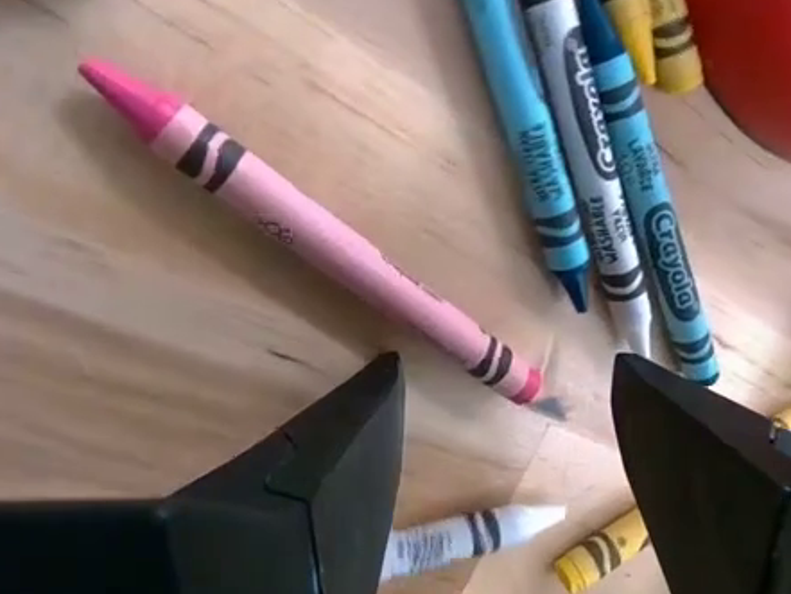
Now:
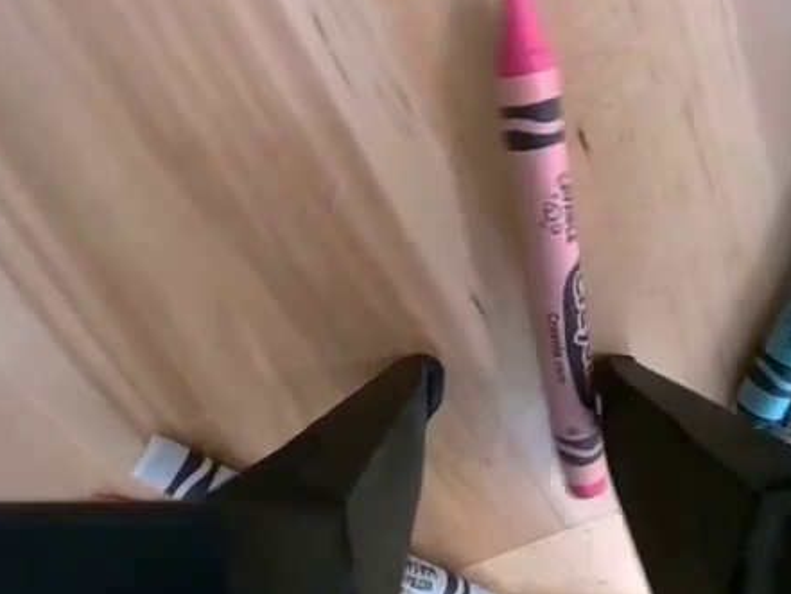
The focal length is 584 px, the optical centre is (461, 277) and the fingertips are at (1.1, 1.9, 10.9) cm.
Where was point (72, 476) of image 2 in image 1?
out of view
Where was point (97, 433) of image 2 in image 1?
out of view
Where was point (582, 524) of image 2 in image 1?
[547, 429]
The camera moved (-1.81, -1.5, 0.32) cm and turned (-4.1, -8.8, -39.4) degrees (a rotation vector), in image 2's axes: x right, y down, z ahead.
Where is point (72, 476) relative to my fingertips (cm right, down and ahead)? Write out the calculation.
Same point in image 1: out of view, so can't triangulate
Estimated depth ≈ 11.5 cm
Right of the camera ≈ -7.8 cm
Down from the camera ≈ 4.0 cm
Offset = (right, down, depth) - fingertips = (-7.8, 4.0, 11.5) - (1.1, 1.9, 10.9) = (-8.9, 2.1, 0.6) cm
If I closed now, would that point be between the fingertips? no
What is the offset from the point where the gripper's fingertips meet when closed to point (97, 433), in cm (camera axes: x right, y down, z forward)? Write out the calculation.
Same point in image 1: out of view, so can't triangulate
Estimated depth ≈ 11.1 cm
Right of the camera = (x - centre x) × depth / focal length = (97 - 461) × 11.1 / 584 = -6.9 cm
Down from the camera = (y - centre y) × depth / focal length = (433 - 277) × 11.1 / 584 = 3.0 cm
Offset = (right, down, depth) - fingertips = (-6.9, 3.0, 11.1) - (1.1, 1.9, 10.9) = (-8.0, 1.1, 0.2) cm
If I closed now, would that point be between the fingertips? no
